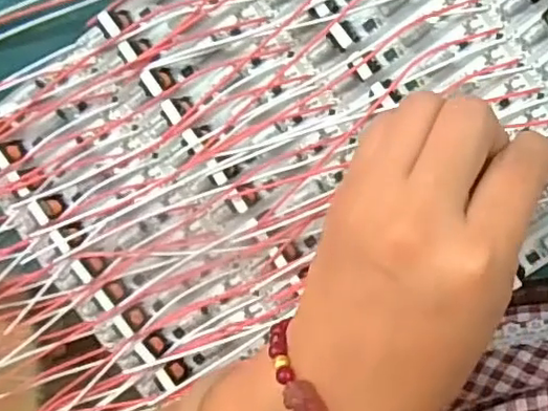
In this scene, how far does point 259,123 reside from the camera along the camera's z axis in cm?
27.5

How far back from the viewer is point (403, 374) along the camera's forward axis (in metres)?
0.20

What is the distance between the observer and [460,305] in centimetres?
18.2

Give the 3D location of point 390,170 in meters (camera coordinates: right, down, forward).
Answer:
(0.038, -0.012, 0.202)

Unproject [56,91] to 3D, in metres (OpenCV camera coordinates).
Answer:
(-0.091, -0.051, 0.300)

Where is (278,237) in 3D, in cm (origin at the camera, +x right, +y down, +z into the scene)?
(0.4, 1.3, 27.4)

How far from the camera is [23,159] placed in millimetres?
308

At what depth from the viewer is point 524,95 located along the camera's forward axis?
9.60 inches

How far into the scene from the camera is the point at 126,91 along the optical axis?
0.963 ft

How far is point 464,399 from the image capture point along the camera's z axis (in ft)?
1.02

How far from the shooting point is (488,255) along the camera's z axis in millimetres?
178

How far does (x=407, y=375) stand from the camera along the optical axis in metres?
0.20
